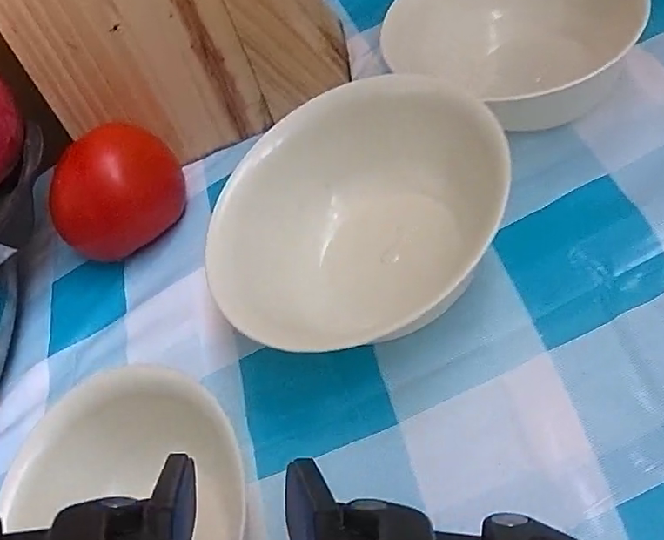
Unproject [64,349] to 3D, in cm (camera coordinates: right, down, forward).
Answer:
(-13.9, 4.1, 31.8)

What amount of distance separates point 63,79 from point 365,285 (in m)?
0.188

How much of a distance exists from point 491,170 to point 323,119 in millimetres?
79

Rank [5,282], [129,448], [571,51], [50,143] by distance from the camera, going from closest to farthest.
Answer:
[129,448] < [571,51] < [5,282] < [50,143]

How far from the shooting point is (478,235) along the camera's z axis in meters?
0.204

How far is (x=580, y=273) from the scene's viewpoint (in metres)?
0.217

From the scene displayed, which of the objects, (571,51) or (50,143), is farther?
(50,143)

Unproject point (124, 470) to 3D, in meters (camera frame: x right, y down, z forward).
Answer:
(-0.067, 0.066, 0.199)

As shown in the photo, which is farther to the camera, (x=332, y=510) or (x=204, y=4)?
(x=204, y=4)

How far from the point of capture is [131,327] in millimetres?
302

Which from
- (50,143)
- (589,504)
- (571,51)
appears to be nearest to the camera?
(589,504)

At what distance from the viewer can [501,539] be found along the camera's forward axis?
0.277 ft

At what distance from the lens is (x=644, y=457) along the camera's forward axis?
174mm

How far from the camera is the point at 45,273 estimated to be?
36.4 cm

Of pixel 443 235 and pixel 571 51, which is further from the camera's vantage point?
pixel 571 51

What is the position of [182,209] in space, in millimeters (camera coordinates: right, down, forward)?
(-75, -31, 323)

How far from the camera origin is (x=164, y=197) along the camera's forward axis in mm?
309

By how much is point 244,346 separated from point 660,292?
16.4 centimetres

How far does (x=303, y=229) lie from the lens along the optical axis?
0.863 ft

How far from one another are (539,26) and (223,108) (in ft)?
0.535

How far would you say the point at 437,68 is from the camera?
10.63 inches

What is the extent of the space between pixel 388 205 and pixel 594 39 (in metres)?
0.119

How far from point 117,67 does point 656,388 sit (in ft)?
0.898
